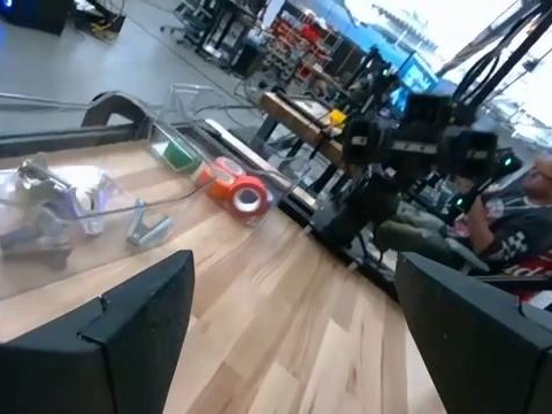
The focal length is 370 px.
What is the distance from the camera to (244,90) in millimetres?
4649

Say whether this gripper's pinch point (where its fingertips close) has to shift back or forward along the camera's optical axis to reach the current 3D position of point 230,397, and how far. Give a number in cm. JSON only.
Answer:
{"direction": "forward", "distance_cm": 21.6}

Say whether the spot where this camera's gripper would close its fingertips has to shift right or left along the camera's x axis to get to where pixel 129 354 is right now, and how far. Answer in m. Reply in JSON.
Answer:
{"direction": "left", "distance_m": 0.032}

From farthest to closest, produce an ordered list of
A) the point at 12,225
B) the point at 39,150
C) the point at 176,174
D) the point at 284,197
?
the point at 284,197 > the point at 176,174 > the point at 39,150 > the point at 12,225

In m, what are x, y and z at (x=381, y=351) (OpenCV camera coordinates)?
(0.149, 0.205, 0.531)

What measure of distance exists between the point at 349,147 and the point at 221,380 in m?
0.351

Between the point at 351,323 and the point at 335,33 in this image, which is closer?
the point at 351,323

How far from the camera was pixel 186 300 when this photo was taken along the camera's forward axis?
98 mm

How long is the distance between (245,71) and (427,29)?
6.955 feet

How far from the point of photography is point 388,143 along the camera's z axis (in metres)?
0.511

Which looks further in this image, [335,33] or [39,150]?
[335,33]

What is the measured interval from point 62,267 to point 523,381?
357 mm

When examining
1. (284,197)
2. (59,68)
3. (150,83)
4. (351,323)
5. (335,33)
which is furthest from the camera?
(335,33)

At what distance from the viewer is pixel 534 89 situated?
3681 millimetres

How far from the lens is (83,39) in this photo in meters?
3.541

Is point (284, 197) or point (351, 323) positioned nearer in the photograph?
point (351, 323)

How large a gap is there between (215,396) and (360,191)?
445 mm

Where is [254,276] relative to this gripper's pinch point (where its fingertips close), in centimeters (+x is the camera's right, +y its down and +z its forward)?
(-3.5, 7.3, 38.7)

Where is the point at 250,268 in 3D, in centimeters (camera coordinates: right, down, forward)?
(-3.6, 8.3, 50.4)

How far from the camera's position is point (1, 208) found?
13.44 inches

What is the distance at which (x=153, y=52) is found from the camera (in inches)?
176.95

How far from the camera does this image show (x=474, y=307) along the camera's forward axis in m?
0.075

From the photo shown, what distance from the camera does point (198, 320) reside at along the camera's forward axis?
0.376 m

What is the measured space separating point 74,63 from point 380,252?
3152mm

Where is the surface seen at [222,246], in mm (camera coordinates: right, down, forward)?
(-74, 55, 510)

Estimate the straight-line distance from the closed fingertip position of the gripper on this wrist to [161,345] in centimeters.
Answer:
4.4
